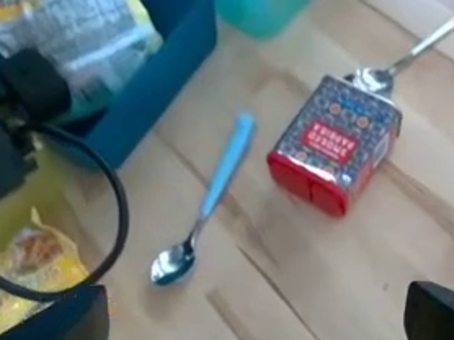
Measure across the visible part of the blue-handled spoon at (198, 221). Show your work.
Physical span ≈ 15.2 cm
Endpoints: (161, 285), (256, 123)
Span in pixels = √((256 - 161)² + (285 - 123)²) = 188 px
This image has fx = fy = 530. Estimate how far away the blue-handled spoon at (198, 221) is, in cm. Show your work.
Depth = focal length × physical span / span in pixels = 530 × 15.2 / 188 = 42.9 cm
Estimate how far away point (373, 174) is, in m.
0.408
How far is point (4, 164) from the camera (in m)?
0.344
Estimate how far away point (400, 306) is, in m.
0.370
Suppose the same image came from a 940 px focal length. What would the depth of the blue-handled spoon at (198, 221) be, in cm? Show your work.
Depth = focal length × physical span / span in pixels = 940 × 15.2 / 188 = 76.0 cm
